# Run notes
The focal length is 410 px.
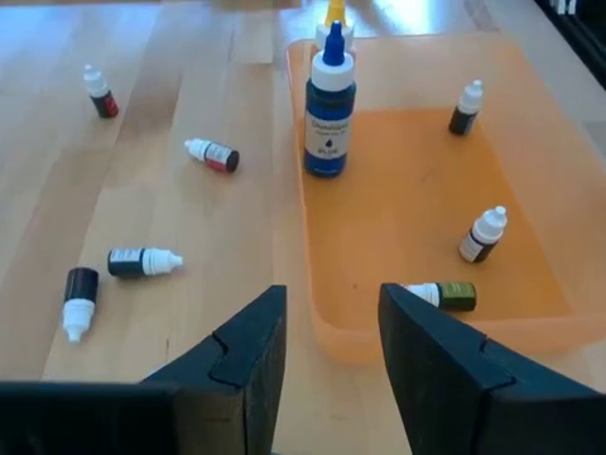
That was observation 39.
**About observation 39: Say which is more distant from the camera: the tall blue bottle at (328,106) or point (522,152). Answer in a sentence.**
Seen from the camera, of the tall blue bottle at (328,106) and point (522,152) the further one is point (522,152).

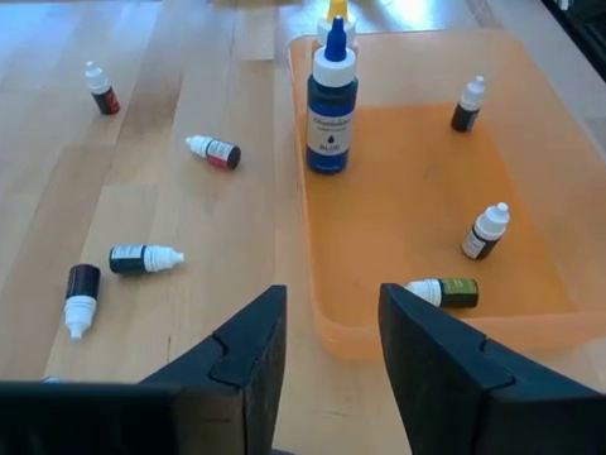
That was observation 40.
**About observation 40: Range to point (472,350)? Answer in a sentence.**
Judging by eye, point (472,350) is 6.9 centimeters from the camera.

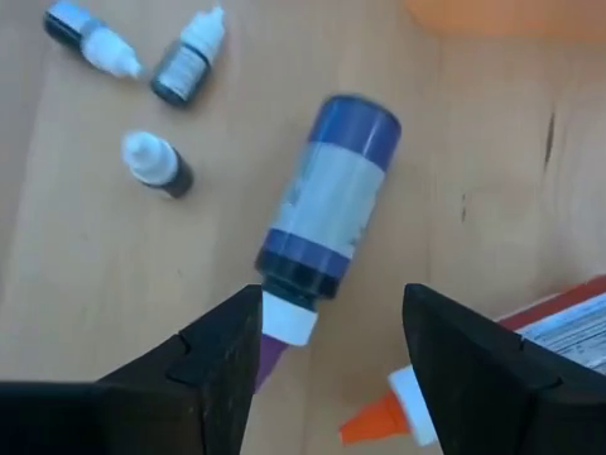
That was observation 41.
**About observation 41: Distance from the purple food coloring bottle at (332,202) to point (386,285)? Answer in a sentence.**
Measured point to point, point (386,285) and the purple food coloring bottle at (332,202) are 5.1 centimeters apart.

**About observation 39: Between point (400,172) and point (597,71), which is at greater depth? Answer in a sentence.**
Seen from the camera, of point (400,172) and point (597,71) the further one is point (597,71).

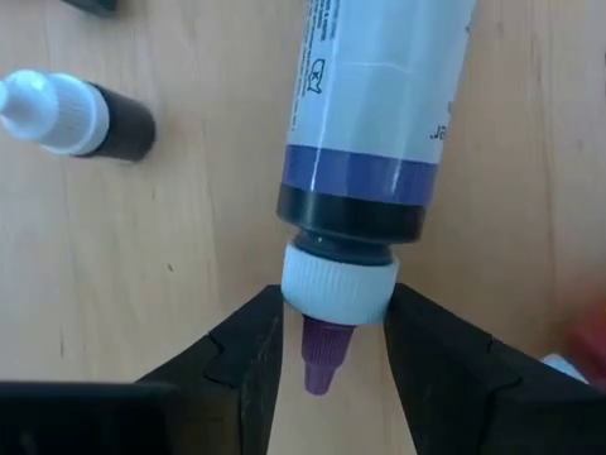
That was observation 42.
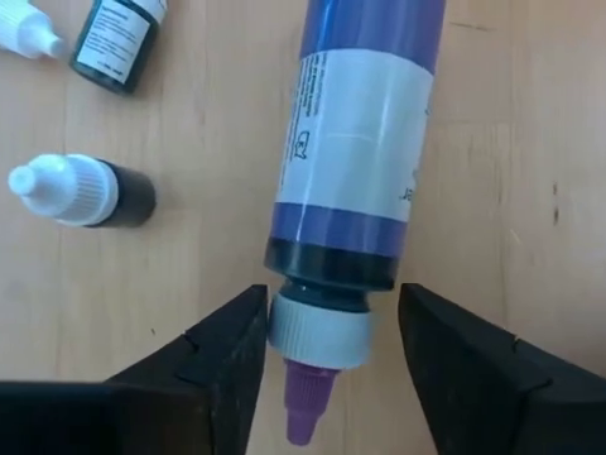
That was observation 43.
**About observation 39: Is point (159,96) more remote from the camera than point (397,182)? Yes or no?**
Yes

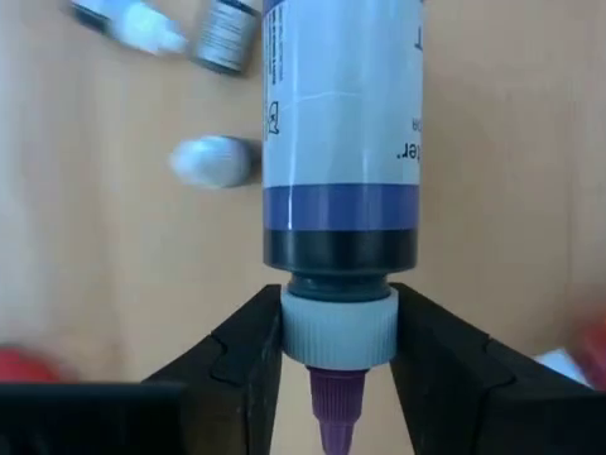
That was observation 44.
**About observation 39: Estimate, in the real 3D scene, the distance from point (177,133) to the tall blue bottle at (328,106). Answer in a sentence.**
The estimated distance from the tall blue bottle at (328,106) to point (177,133) is 16.0 centimeters.

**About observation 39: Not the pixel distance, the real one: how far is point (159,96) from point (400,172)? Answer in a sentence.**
distance from point (159,96) to point (400,172) is roughly 24.4 centimeters

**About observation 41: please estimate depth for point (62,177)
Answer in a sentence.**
Point (62,177) sits 18.1 centimeters from the camera.

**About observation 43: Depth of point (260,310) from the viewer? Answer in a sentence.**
The z-distance from the camera to point (260,310) is 9.5 centimeters.

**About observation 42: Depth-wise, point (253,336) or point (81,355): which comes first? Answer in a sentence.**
Between point (253,336) and point (81,355), the one more in the foreground is point (253,336).

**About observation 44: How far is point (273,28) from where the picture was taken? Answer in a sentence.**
The camera is separated from point (273,28) by 8.6 centimeters.

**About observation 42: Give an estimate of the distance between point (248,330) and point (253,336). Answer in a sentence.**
The direct distance between point (248,330) and point (253,336) works out to 0.3 centimeters.

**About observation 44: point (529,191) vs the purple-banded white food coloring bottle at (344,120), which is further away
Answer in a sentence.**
Between the purple-banded white food coloring bottle at (344,120) and point (529,191), the one that lies farther from the camera is point (529,191).

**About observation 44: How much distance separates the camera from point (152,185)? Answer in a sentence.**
Point (152,185) is at a depth of 17.5 centimeters.

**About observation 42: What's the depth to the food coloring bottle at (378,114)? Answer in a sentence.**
The z-distance from the camera to the food coloring bottle at (378,114) is 7.9 centimeters.

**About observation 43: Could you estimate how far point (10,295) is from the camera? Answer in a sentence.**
Looking through the camera, point (10,295) is about 12.7 centimeters away.

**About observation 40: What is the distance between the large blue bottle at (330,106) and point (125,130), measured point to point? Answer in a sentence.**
The distance from the large blue bottle at (330,106) to point (125,130) is 20.0 centimeters.

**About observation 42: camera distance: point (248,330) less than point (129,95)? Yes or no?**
Yes

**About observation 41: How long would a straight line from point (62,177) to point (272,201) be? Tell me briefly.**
Straight-line distance, point (62,177) to point (272,201): 9.6 centimeters.

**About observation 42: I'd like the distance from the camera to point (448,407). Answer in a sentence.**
Judging by eye, point (448,407) is 6.8 centimeters from the camera.

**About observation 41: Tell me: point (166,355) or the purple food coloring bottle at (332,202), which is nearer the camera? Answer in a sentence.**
Out of point (166,355) and the purple food coloring bottle at (332,202), closest to the camera is point (166,355).

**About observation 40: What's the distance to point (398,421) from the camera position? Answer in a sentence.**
From where the picture was taken, point (398,421) is about 22.5 centimeters away.

